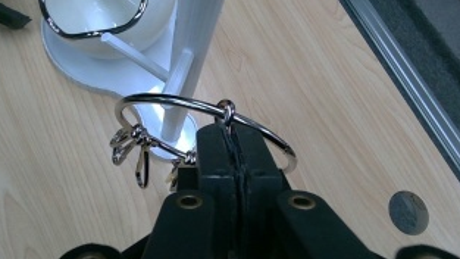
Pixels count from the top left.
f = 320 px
Tell me if the small grey disc at column 407, row 212 would slide into a 100 millimeters opening without touching the sides. Write 1 for yes and 0 for no.
Answer:
1
How far away does the post at column 199, row 19 sit from the point where this was shot?
Answer:
141 millimeters.
